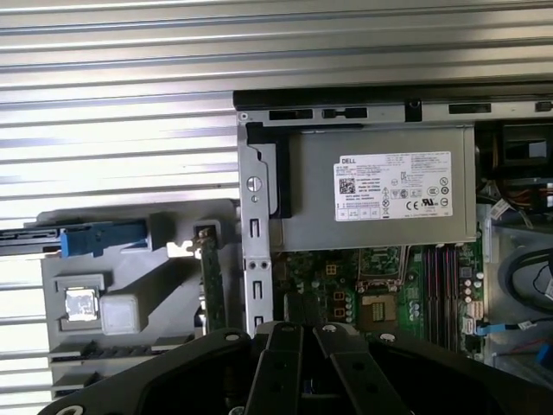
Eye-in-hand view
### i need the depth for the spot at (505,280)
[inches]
Approximately 15.1 in.

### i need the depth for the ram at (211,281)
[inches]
Approximately 12.5 in.

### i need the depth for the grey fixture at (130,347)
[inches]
Approximately 14.8 in.

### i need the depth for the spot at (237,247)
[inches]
Approximately 14.9 in.

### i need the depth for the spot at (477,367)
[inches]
Approximately 3.7 in.

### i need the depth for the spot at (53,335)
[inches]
Approximately 14.7 in.

